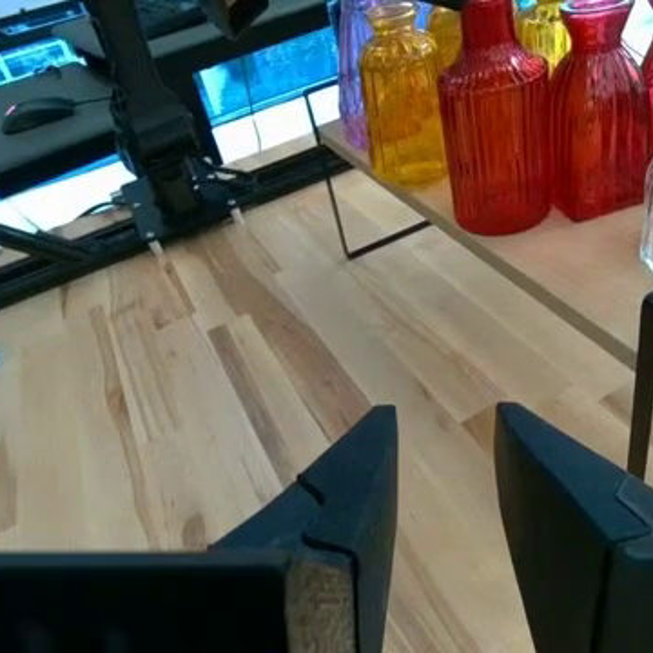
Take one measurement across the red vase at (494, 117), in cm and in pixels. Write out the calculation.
Actual size ≈ 5.4 cm
Edge pixels: (444, 118), (545, 116)
Size in the image = √((545 - 444)² + (118 - 116)²) = 101 px
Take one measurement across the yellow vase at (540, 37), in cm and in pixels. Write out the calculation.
Actual size ≈ 2.4 cm
Edge pixels: (522, 42), (566, 32)
Size in the image = √((566 - 522)² + (42 - 32)²) = 45 px
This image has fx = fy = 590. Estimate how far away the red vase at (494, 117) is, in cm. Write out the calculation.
Depth = focal length × actual size / size in the image = 590 × 5.4 / 101 = 31.5 cm
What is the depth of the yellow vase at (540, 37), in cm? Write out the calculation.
Depth = focal length × actual size / size in the image = 590 × 2.4 / 45 = 31.5 cm
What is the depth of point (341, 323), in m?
0.555
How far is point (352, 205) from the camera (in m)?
0.736
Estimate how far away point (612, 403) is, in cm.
42.5
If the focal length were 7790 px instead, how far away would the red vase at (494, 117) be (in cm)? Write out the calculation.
Depth = focal length × actual size / size in the image = 7790 × 5.4 / 101 = 416.5 cm
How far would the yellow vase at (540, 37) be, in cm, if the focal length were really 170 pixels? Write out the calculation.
Depth = focal length × actual size / size in the image = 170 × 2.4 / 45 = 9.1 cm
